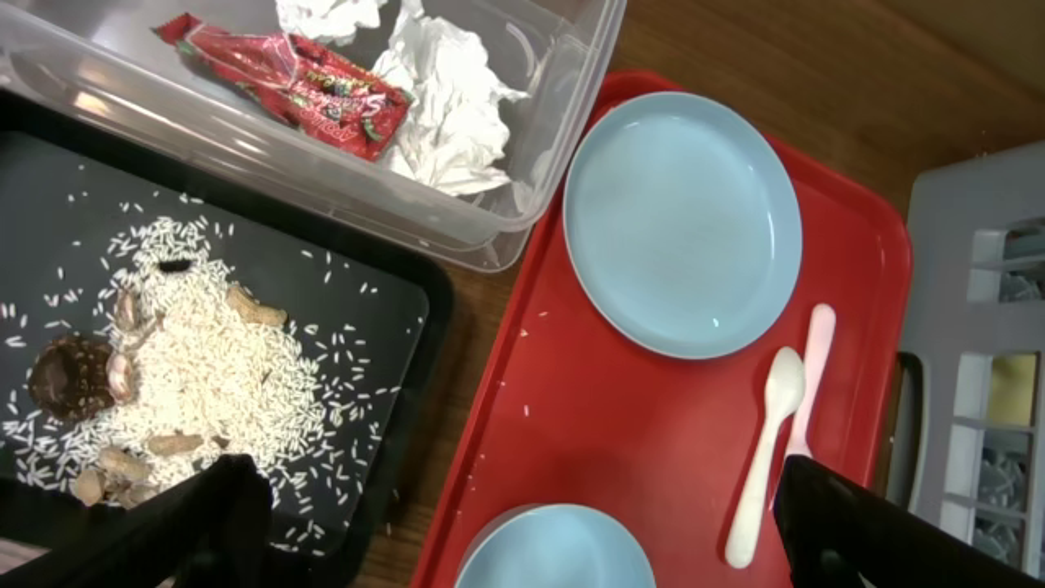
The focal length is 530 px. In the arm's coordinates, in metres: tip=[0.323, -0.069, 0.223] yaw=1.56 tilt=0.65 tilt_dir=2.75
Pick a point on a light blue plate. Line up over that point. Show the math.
Light blue plate: pixel (680, 209)
Spot straight below the gripper: (417, 406)
Error right in the picture ≈ 0.182 m
Error up in the picture ≈ 0.136 m
Picture right, in the arm's axes = (cos(yaw), sin(yaw)) = (cos(1.56), sin(1.56)) = (0.011, 1.000)
Picture up, in the arm's axes = (-sin(yaw), cos(yaw)) = (-1.000, 0.011)
Move = error right × picture right + error up × picture up = 0.182 × (0.011, 1.000) + 0.136 × (-1.000, 0.011) = (-0.134, 0.183) m
New position = tip + move = (0.323, -0.069) + (-0.134, 0.183) = (0.189, 0.114) m
Distance to move = √((-0.134)² + 0.183²) = 0.227 m
Already lined up (within 0.02 m)? 0.227 ≥ 0.02, so no
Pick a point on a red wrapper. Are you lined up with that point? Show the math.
Red wrapper: pixel (311, 87)
Spot straight below the gripper: (417, 406)
Error right in the picture ≈ -0.068 m
Error up in the picture ≈ 0.179 m
Picture right, in the arm's axes = (cos(yaw), sin(yaw)) = (cos(1.56), sin(1.56)) = (0.011, 1.000)
Picture up, in the arm's axes = (-sin(yaw), cos(yaw)) = (-1.000, 0.011)
Move = error right × picture right + error up × picture up = -0.068 × (0.011, 1.000) + 0.179 × (-1.000, 0.011) = (-0.180, -0.066) m
New position = tip + move = (0.323, -0.069) + (-0.180, -0.066) = (0.143, -0.135) m
Distance to move = √((-0.180)² + (-0.066)²) = 0.192 m
Lined up (within 0.02 m)? 0.192 ≥ 0.02, so no
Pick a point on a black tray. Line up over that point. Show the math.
Black tray: pixel (62, 157)
Spot straight below the gripper: (417, 406)
Error right in the picture ≈ -0.191 m
Error up in the picture ≈ 0.131 m
Picture right, in the arm's axes = (cos(yaw), sin(yaw)) = (cos(1.56), sin(1.56)) = (0.011, 1.000)
Picture up, in the arm's axes = (-sin(yaw), cos(yaw)) = (-1.000, 0.011)
Move = error right × picture right + error up × picture up = -0.191 × (0.011, 1.000) + 0.131 × (-1.000, 0.011) = (-0.133, -0.190) m
New position = tip + move = (0.323, -0.069) + (-0.133, -0.190) = (0.190, -0.259) m
Distance to move = √((-0.133)² + (-0.190)²) = 0.232 m
Already lined up (within 0.02 m)? 0.232 ≥ 0.02, so no
